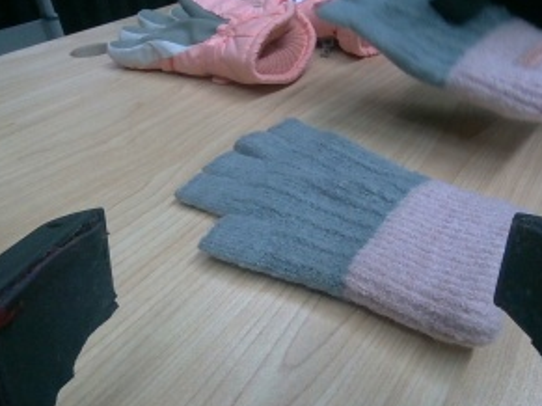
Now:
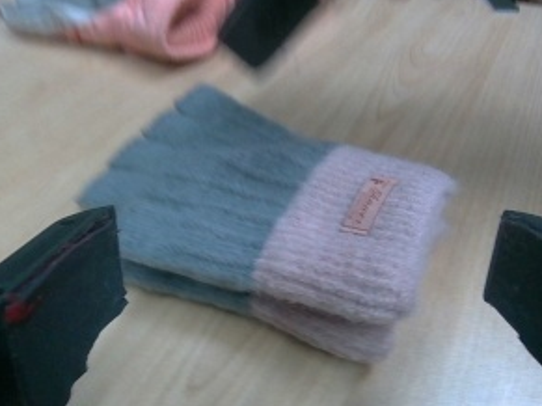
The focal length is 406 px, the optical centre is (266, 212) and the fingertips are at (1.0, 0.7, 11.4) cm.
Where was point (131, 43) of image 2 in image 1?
[220, 71]
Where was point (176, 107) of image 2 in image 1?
[265, 128]
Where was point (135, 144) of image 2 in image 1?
[225, 154]
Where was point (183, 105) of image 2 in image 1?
[272, 128]
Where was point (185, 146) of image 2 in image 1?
[274, 158]
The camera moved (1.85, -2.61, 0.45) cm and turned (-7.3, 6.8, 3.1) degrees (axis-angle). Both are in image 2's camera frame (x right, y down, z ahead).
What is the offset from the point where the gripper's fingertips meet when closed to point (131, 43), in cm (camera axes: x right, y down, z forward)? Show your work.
Match in image 1: (220, 71)
Lens distortion: small
With the camera's turn undone = (220, 71) rotated by (7.3, -6.8, -3.1) degrees = (157, 10)
Disparity in y = 10 - 43 = -33 px
Pixels from centre = 10 - 212 = -202 px
Depth = (focal length * move down - pixels from centre * move ahead) / disparity = (406 * (-2.61) - (-202) * 0.45) / (-33) = (-1059.66 - (-90.9)) / (-33) = -968.76 / (-33) = 29.4 cm
Right of the camera ≈ -9.9 cm
Down from the camera ≈ -12.4 cm
From the fingertips = (right, down, depth) - fingertips = (-9.9, -12.4, 29.4) - (1.0, 0.7, 11.4) = (-10.9, -13.1, 18.0) cm
Would closing now pinch that exact spot? no
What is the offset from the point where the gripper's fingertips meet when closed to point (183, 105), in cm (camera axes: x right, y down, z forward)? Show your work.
Match in image 1: (272, 128)
Lens distortion: small
With the camera's turn undone = (272, 128) rotated by (7.3, -6.8, -3.1) degrees = (217, 73)
Disparity in x = 217 - 183 = 34 px
Pixels from centre = 217 - 266 = -49 px
Depth = (focal length * move right - pixels from centre * move ahead) / disparity = (406 * 1.85 - (-49) * 0.45) / 34 = (751.1 - (-22.05)) / 34 = 773.15 / 34 = 22.7 cm
Right of the camera = (x - centre x) * depth / focal length = (183 - 266) * 22.7 / 406 = -4.6 cm
Down from the camera = (y - centre y) * depth / focal length = (105 - 212) * 22.7 / 406 = -6.0 cm
From the fingertips = (right, down, depth) - fingertips = (-4.6, -6.0, 22.7) - (1.0, 0.7, 11.4) = (-5.6, -6.7, 11.3) cm
Would closing now pinch that exact spot? no
